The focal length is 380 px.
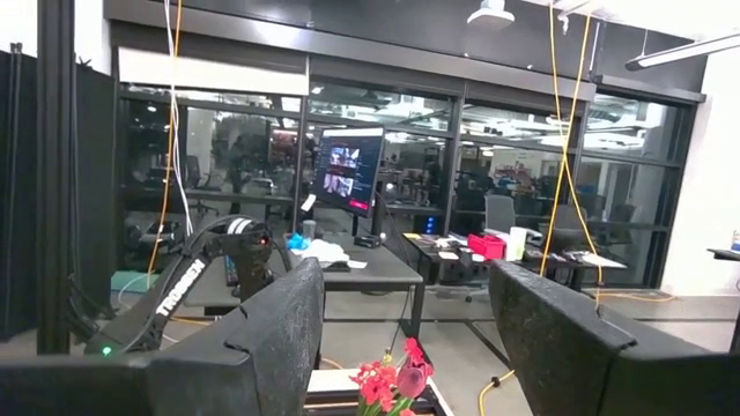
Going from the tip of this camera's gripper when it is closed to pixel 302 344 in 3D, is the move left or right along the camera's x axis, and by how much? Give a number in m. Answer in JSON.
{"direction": "left", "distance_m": 0.027}

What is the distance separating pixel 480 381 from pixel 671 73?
155.75 inches

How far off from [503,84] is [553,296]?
150.21 inches

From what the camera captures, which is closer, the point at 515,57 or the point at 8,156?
the point at 8,156

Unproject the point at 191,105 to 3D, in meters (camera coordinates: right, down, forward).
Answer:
(-1.601, -0.881, 3.203)

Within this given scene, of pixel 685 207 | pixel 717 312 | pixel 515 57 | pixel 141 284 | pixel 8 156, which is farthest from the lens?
pixel 685 207

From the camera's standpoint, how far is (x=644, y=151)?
4.478 metres

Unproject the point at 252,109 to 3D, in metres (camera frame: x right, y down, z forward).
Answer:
(-1.108, -0.879, 3.318)

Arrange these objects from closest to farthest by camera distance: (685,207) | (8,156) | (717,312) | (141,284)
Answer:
(8,156)
(141,284)
(717,312)
(685,207)

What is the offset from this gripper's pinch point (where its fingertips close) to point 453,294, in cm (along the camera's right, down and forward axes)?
(74.3, 83.0, 359.2)

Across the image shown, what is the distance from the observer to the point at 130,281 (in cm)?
301.9

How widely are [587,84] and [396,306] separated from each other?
2.927m

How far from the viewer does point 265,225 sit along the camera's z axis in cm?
64.1

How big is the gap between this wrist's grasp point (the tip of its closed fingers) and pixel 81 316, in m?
0.768

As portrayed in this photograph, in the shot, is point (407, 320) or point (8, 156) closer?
point (8, 156)

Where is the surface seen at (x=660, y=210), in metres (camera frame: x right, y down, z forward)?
(3.557, 0.035, 4.663)

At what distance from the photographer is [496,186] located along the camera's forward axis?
378.8cm

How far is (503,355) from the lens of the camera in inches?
109.63

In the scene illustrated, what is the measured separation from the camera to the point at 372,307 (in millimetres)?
3363

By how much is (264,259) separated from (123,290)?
2.985 metres

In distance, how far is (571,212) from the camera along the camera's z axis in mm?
3314

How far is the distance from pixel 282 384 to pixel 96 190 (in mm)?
2912

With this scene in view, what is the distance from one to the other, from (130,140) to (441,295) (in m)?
3.119

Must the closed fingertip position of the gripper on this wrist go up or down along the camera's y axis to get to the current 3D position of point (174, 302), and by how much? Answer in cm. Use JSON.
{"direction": "down", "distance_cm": 11.5}

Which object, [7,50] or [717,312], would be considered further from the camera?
[717,312]

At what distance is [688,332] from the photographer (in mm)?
3391

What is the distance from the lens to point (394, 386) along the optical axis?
49.9 centimetres
